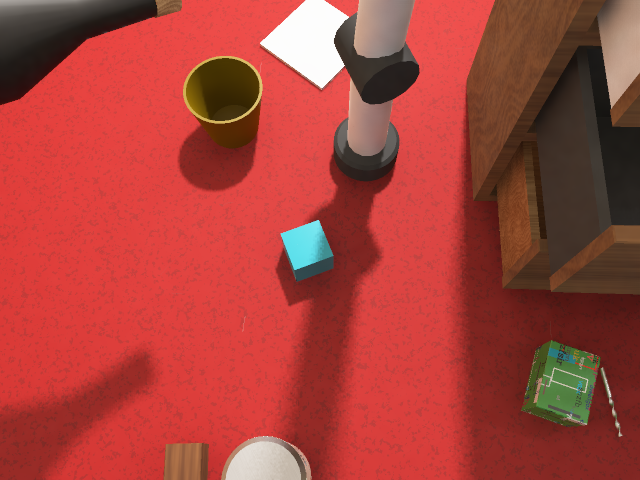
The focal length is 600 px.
(1) is the box at (561, 384) closer than 37 centimeters to the camera
Write 1 for yes and 0 for no.
Solution: 0
(2) How far from the camera would you say the cup at (225, 99) is? (in centimeters) Number only.
Solution: 70.1
(3) What's the distance between the cup at (225, 99) and the tile at (309, 42)? (in centimeters) Number only.
Solution: 13.1
(4) I need the depth offset of the tile at (309, 42) relative to pixel (634, 290), please. (in centimeters) Number only.
Solution: 27.3
(5) What's the distance to pixel (157, 339) from the camera position? (in centimeters) Number only.
Solution: 62.0
(6) Which object has the greater depth, pixel (249, 266) or pixel (318, 14)?
Solution: pixel (318, 14)
(7) Which is farther away in this picture, pixel (527, 283) or pixel (323, 20)?
Solution: pixel (323, 20)
(8) What's the distance to pixel (457, 457) from the camera position? (in centimeters) Number only.
Solution: 57.5
